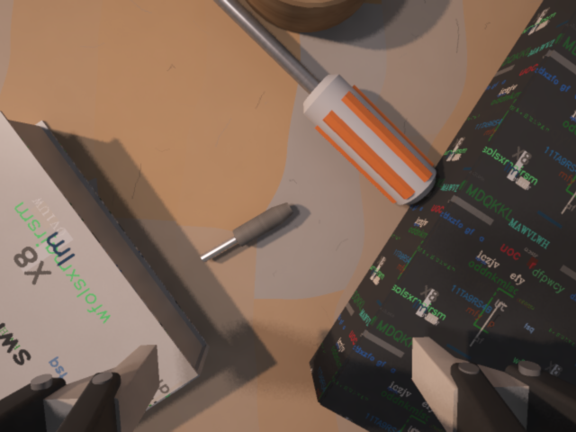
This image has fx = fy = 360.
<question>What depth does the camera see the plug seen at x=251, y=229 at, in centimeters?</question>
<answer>about 14.9cm</answer>
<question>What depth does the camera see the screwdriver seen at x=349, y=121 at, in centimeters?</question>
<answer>about 13.3cm</answer>
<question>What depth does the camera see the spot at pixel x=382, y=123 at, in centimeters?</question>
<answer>about 13.6cm</answer>
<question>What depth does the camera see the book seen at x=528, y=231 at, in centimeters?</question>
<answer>about 13.3cm</answer>
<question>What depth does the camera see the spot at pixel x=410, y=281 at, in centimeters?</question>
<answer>about 13.3cm</answer>
